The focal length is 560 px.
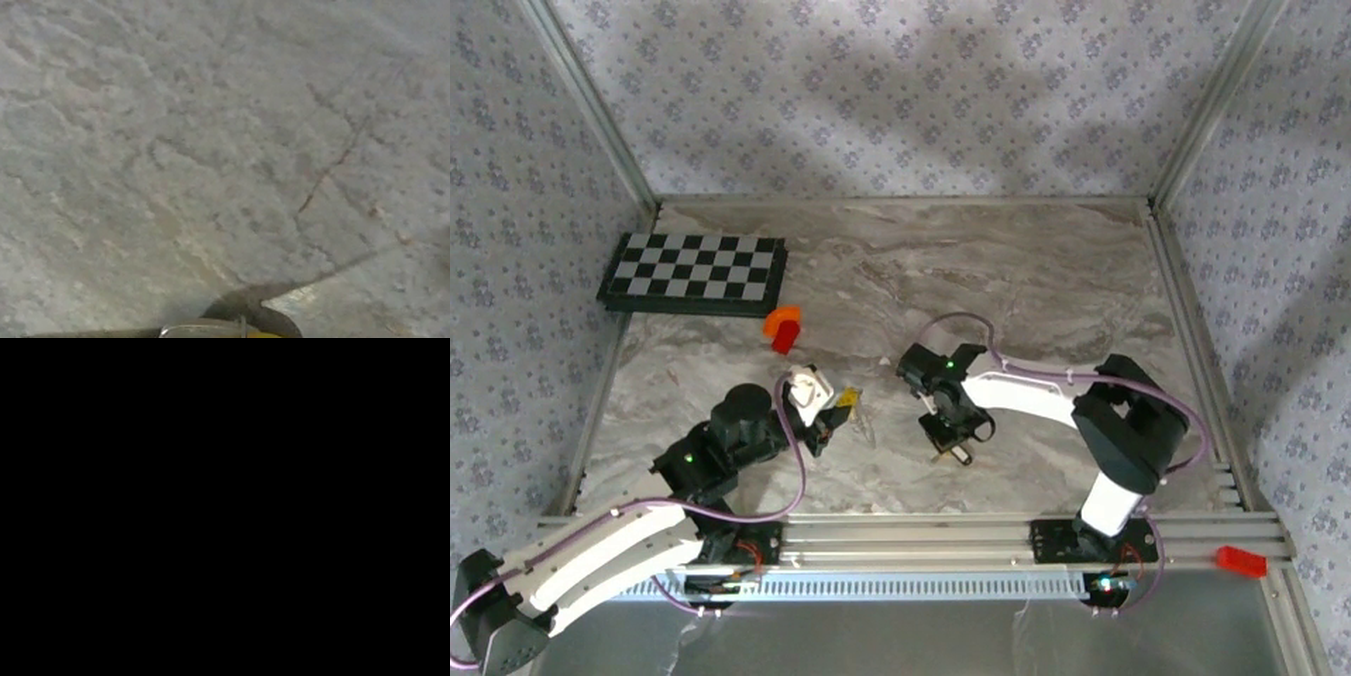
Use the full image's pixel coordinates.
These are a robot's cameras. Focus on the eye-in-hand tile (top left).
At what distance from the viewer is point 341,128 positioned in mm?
87

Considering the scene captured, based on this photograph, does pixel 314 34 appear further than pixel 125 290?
No

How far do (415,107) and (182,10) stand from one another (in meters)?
0.04

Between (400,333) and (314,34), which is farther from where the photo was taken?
(400,333)

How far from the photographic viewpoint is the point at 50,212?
9.6 cm

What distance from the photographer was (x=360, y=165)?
3.52 inches

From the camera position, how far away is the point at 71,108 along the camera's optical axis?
87mm

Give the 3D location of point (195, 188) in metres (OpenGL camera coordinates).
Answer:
(-0.005, -0.003, -0.093)

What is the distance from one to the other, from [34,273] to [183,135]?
0.132 ft

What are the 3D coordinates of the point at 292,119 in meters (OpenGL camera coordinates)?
(0.011, 0.008, -0.086)

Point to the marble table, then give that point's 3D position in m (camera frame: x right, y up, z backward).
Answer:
(208,29), at (-0.002, 0.020, -0.081)

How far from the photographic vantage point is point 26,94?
0.09 m

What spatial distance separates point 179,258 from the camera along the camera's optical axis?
10.0 cm

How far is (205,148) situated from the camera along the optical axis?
8.9 cm

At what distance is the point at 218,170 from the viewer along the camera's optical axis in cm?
9.1
